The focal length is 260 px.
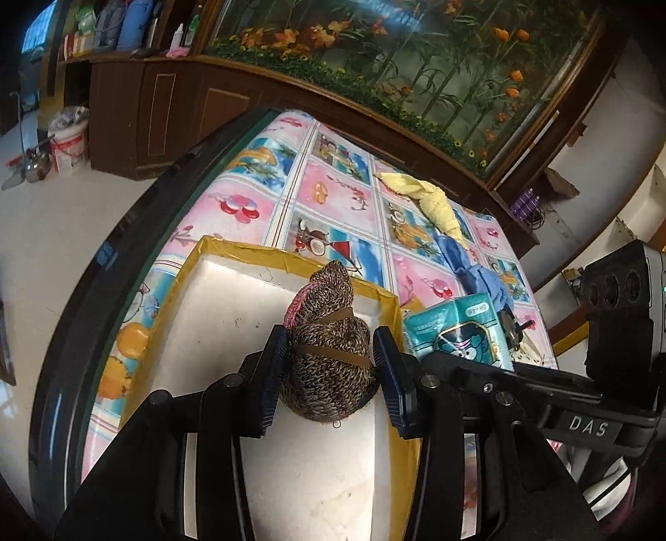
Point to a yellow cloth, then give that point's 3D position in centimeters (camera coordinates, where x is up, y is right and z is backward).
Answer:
(433, 199), at (14.3, 20.4, -46.4)

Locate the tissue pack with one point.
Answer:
[458, 329]

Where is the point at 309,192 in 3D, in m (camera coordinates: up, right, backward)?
(0.113, -0.029, -0.351)

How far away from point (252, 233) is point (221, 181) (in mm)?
90

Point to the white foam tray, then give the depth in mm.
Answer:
[232, 316], 196 mm

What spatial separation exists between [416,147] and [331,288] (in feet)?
4.268

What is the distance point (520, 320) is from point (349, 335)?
522mm

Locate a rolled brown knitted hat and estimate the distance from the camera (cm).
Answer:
(329, 354), 10.2 cm

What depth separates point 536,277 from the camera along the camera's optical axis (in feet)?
4.484

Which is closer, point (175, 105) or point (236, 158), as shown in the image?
point (236, 158)

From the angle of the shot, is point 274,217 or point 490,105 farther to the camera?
point 490,105

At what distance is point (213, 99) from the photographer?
95.4cm

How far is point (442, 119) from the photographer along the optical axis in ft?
3.664

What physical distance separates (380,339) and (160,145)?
60.59 inches

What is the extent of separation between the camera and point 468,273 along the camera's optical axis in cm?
37.7

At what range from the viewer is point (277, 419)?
0.537 ft

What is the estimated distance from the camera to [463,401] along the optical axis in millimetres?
67

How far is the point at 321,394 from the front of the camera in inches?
3.90

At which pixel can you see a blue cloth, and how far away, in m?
[486,283], 0.359 m

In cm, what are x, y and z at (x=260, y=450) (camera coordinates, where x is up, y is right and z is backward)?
(-12.4, -4.8, -14.3)

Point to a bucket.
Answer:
(68, 141)

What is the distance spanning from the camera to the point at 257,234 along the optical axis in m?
0.263

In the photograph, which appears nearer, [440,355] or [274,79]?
[440,355]
